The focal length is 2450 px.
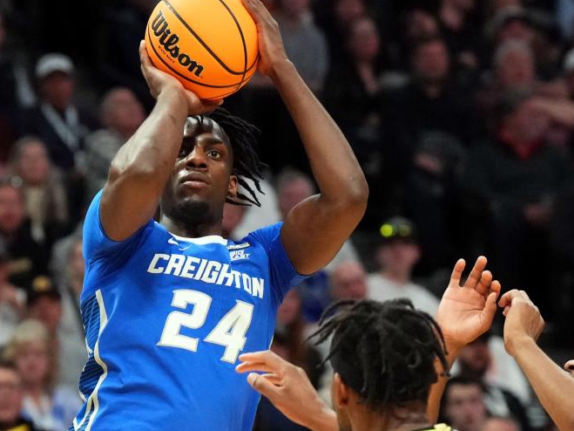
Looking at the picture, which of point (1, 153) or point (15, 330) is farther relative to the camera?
point (1, 153)

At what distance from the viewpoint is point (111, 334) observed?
7.37 meters

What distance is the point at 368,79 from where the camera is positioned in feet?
66.7

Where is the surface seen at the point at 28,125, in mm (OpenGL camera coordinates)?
(-1921, 669, -18194)

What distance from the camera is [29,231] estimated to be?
53.4 ft

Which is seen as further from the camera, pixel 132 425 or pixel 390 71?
pixel 390 71

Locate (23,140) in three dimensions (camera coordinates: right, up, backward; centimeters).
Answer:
(-181, 52, -1687)

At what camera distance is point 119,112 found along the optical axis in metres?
17.5

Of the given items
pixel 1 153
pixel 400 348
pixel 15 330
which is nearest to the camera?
pixel 400 348

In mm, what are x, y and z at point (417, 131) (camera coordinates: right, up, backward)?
(1057, 680, -19802)

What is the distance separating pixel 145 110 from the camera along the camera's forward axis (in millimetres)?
19281

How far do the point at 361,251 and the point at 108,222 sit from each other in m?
11.8

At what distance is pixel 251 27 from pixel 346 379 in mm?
1917

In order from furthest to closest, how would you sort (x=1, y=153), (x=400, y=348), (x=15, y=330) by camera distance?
(x=1, y=153) > (x=15, y=330) > (x=400, y=348)

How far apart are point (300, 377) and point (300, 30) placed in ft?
42.4

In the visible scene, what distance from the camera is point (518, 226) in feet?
60.5

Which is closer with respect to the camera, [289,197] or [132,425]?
[132,425]

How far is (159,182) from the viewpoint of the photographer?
7.21 m

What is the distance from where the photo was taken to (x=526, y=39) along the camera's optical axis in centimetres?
2198

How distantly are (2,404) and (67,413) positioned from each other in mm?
1187

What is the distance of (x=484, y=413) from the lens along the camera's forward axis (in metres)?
15.0

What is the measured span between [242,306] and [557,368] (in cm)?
103

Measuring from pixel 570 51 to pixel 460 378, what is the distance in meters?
8.37
